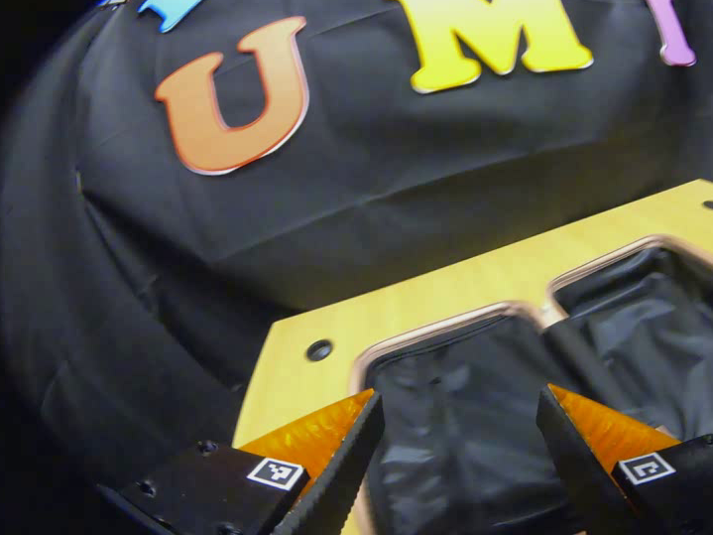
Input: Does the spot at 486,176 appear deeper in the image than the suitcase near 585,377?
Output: yes
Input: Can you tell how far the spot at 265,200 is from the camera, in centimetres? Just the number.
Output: 53.3
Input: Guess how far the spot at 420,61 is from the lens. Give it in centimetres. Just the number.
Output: 40.1
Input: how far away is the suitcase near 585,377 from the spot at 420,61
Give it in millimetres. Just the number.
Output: 534
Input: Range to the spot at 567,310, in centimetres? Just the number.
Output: 30.4
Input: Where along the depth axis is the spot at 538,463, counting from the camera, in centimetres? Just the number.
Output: 17.4
